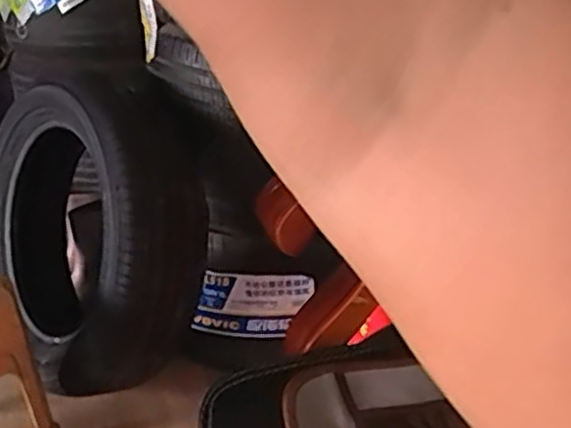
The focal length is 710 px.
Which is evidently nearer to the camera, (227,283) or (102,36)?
(227,283)

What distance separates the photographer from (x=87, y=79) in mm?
1209

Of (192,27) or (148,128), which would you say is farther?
(148,128)

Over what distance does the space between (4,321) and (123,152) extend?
1.040ft

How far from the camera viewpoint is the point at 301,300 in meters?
1.34

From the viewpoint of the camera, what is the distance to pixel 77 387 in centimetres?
123.1

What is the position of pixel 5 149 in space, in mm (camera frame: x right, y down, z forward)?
(-550, -128, 1360)

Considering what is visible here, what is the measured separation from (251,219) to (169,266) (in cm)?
17.8

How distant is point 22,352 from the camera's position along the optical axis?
1113mm

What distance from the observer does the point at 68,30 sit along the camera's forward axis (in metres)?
1.56

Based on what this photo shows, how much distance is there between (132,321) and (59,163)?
0.57 meters

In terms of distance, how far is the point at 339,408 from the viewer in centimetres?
62.4

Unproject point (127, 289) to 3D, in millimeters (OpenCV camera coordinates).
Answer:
(-254, 122, 1125)

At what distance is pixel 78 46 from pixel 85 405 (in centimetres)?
77.9

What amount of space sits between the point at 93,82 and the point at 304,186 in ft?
3.62

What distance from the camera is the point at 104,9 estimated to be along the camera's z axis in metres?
1.49

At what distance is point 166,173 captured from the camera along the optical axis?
1.14m

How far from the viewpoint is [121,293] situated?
44.08 inches

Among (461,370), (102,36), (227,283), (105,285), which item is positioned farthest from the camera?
(102,36)

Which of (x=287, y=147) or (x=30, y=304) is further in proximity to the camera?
(x=30, y=304)

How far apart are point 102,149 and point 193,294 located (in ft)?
0.98

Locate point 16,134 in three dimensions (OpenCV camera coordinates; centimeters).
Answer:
(-51.7, -15.3, 133.1)

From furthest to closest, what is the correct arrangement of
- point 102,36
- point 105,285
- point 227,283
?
point 102,36 → point 227,283 → point 105,285
